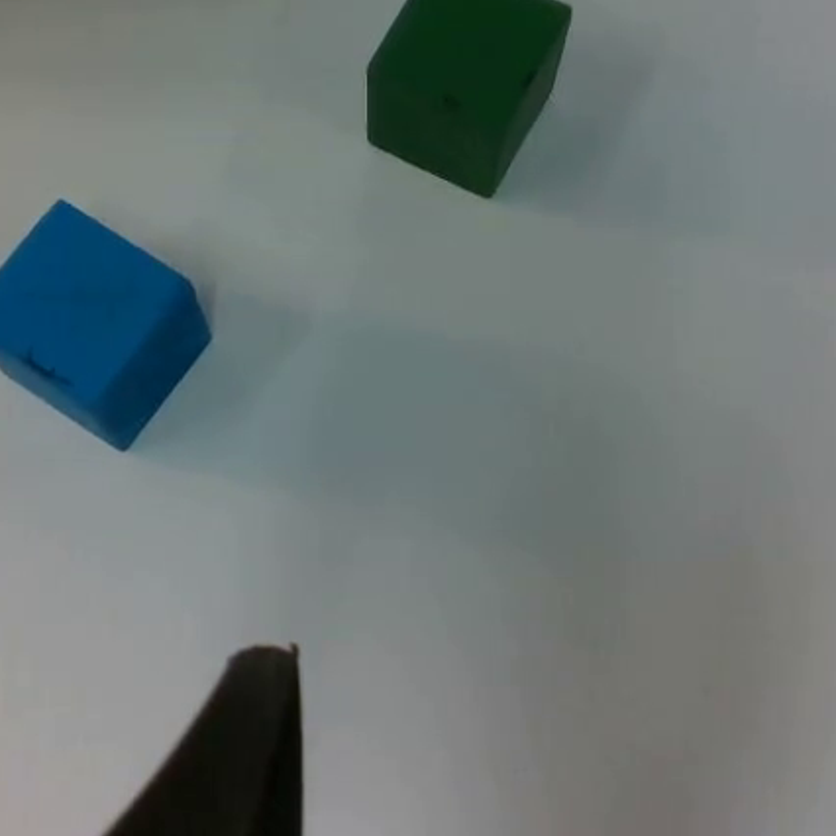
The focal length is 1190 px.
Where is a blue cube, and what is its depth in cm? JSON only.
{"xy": [85, 320], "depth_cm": 34.5}
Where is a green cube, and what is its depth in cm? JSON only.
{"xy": [466, 71], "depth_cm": 36.5}
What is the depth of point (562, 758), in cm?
34.8
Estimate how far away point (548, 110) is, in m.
0.414
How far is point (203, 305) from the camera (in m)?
0.396
